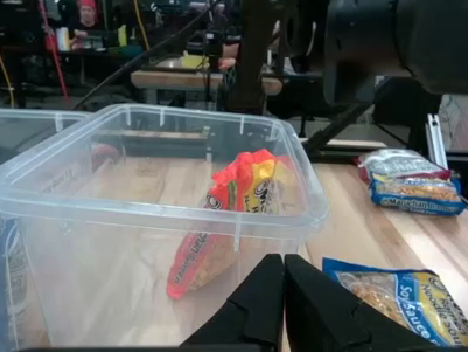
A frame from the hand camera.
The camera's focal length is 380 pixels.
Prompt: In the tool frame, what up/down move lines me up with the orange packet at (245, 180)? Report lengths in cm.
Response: 4.5 centimetres down

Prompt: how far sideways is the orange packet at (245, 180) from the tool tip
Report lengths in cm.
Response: 1.3 centimetres to the left

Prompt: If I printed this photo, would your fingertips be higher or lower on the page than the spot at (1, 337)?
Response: higher

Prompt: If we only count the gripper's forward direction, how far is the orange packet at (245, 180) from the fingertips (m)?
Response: 0.248 metres

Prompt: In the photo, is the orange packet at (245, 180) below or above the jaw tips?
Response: above

